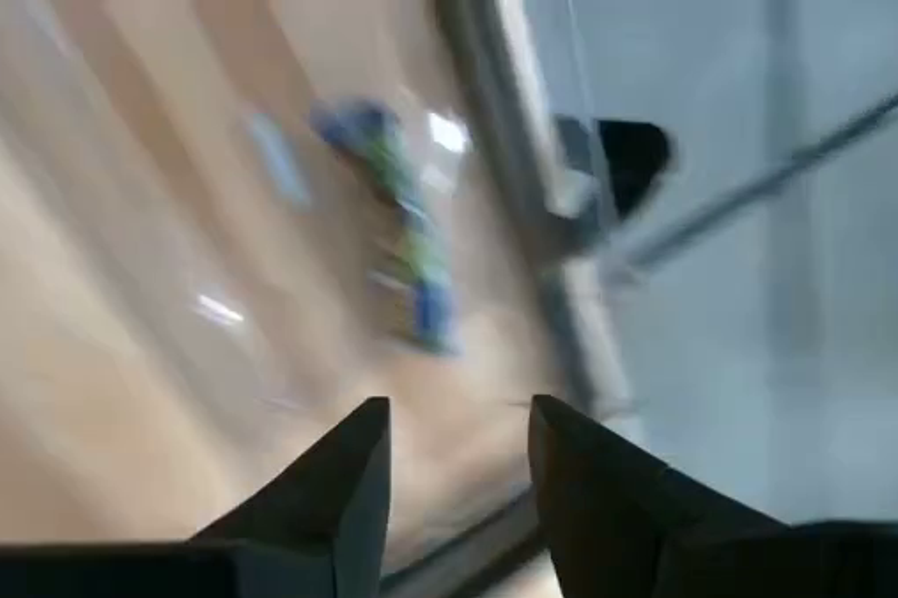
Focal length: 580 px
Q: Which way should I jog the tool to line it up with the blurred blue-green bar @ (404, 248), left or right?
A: left
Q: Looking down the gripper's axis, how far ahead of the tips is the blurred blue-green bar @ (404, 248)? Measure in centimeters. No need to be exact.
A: approximately 19 cm
